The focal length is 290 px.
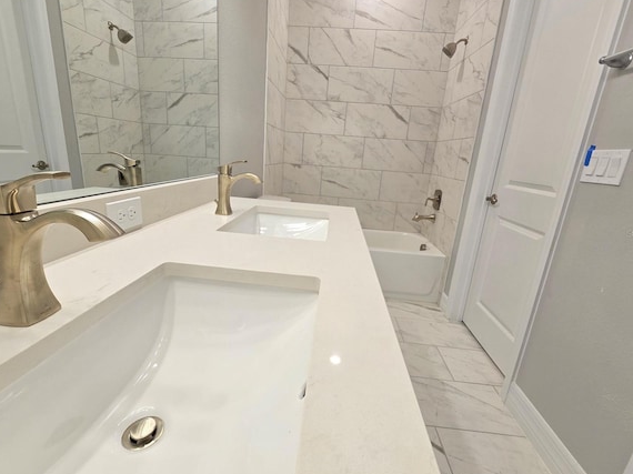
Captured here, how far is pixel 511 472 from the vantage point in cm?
109

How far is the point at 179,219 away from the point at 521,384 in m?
1.56

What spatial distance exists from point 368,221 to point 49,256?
8.49 ft

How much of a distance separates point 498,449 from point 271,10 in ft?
8.23

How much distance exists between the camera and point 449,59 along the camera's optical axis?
2.47 meters

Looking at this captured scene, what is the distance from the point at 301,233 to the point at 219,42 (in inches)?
37.2

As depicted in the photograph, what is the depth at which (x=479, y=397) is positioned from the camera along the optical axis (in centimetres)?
142

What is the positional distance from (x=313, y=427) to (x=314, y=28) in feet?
9.73

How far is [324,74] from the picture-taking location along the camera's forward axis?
8.52 feet

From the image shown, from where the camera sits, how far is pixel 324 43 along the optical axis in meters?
2.53

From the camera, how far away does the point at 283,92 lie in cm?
252

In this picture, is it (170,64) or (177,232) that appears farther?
(170,64)

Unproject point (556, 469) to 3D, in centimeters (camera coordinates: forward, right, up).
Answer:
(108, 86, -83)

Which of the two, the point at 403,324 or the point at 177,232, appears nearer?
the point at 177,232

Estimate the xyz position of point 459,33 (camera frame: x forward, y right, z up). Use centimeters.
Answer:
(234, 113, 162)

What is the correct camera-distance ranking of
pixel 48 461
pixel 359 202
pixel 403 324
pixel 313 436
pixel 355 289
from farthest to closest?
pixel 359 202 → pixel 403 324 → pixel 355 289 → pixel 48 461 → pixel 313 436

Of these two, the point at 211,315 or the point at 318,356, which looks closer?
the point at 318,356

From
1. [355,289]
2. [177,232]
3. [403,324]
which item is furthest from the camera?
[403,324]

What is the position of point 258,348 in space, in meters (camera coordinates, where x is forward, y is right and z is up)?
(0.57, -0.11, -0.22)

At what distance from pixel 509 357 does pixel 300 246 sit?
1.39 metres

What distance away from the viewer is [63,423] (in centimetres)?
39

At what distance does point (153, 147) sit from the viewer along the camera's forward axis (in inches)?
39.5

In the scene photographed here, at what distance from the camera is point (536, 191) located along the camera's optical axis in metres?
1.40
